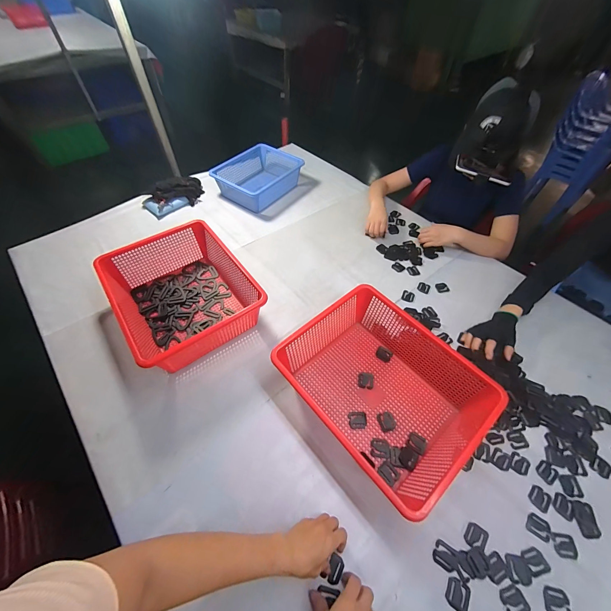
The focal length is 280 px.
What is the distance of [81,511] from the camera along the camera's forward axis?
0.95 metres

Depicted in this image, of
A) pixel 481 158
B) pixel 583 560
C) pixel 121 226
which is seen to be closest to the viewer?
pixel 583 560

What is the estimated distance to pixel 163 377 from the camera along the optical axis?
0.66 m

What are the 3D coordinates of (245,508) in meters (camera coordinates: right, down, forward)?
(-0.111, 0.375, 0.512)

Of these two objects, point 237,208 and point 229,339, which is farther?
point 237,208

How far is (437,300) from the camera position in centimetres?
82.3

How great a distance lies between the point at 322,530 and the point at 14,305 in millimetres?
1032

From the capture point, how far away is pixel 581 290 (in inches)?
38.77

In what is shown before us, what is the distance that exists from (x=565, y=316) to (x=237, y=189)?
1128 millimetres

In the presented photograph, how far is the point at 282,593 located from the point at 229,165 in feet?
4.01

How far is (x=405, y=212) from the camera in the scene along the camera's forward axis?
106.0 centimetres

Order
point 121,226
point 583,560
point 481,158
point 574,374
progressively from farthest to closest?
point 121,226, point 481,158, point 574,374, point 583,560

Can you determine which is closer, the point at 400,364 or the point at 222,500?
the point at 222,500

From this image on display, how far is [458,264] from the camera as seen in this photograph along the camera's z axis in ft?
2.95

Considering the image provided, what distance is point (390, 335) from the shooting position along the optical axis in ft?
2.37

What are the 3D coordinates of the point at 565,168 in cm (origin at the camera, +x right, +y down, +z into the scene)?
(176.7, -93.1, 187.9)

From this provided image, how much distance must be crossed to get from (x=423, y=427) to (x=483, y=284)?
49.2 centimetres

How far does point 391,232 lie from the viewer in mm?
990

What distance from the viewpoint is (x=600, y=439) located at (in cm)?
60.7

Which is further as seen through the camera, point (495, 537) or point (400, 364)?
point (400, 364)

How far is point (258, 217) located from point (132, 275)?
47.7 cm

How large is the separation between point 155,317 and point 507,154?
107.7 cm

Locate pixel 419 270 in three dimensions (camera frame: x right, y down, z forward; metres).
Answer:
(0.366, -0.112, 0.889)
